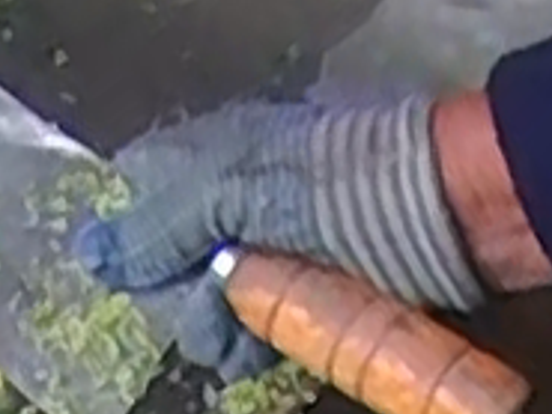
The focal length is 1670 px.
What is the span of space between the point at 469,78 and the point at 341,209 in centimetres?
41.9

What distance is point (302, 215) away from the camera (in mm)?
473

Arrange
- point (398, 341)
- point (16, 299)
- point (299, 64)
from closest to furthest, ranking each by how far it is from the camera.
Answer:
1. point (398, 341)
2. point (16, 299)
3. point (299, 64)

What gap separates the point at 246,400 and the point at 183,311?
0.110 feet

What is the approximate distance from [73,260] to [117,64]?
398mm

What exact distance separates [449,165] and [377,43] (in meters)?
0.378

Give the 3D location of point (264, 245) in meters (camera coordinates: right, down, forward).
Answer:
(-0.003, 0.011, 0.483)

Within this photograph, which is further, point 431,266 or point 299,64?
point 299,64

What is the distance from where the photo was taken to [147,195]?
504 mm

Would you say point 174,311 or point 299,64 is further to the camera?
point 299,64

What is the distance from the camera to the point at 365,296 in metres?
0.477

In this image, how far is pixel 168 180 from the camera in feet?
1.646

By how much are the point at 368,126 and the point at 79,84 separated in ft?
1.319

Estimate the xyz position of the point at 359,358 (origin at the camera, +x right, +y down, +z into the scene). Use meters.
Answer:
(0.023, 0.042, 0.465)

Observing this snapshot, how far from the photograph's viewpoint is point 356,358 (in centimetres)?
46.6

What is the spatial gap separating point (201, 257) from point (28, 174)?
7.2 centimetres

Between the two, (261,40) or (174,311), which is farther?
(261,40)

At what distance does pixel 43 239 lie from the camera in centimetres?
51.7

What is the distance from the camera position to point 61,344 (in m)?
0.496

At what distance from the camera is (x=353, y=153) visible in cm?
47.1

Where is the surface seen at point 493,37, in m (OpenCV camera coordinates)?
(0.116, -0.091, 0.886)

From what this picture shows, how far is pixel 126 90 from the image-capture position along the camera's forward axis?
0.861m

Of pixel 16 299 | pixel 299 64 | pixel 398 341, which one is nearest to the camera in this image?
pixel 398 341
